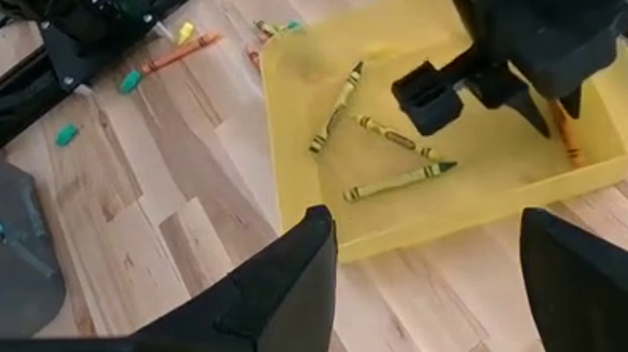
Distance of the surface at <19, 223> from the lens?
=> Roughly 52.3 centimetres
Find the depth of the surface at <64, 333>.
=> Roughly 49.3 centimetres
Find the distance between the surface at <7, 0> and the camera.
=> Roughly 50.8 centimetres
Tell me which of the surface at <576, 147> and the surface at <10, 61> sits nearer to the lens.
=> The surface at <576, 147>
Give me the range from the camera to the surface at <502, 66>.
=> Roughly 31.4 centimetres
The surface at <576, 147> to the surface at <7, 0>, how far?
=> Roughly 51.7 centimetres
